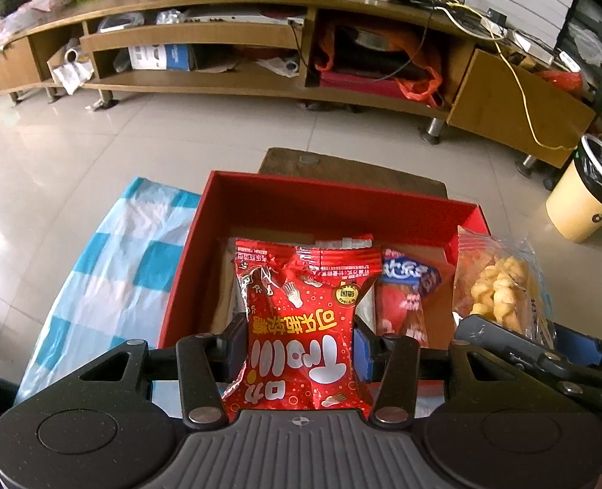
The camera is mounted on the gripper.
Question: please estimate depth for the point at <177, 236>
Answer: Approximately 321 mm.

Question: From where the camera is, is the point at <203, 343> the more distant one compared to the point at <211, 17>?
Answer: No.

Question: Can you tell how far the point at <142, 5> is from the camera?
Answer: Approximately 564 mm.

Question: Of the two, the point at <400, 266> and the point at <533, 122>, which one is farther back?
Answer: The point at <533, 122>.

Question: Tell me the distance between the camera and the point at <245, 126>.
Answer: Approximately 851 mm.

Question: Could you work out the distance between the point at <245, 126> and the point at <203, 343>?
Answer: Approximately 848 mm.

